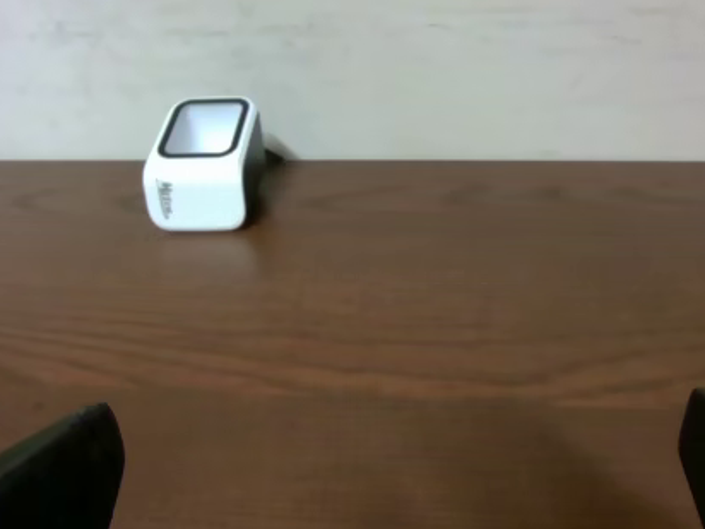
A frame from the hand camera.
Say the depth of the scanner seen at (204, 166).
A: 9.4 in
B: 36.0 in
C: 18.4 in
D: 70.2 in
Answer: C
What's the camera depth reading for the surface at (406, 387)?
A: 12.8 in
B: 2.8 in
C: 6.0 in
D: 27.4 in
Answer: A
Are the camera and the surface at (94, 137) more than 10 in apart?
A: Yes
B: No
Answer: A
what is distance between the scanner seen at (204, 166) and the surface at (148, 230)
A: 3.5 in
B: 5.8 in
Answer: A
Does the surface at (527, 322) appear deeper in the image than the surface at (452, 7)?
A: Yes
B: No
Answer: B
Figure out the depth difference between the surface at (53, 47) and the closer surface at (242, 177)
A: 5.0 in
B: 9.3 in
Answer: A
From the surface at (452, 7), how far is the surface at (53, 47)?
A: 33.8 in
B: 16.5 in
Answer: B
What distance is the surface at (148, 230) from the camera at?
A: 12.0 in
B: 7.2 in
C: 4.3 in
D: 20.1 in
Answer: D
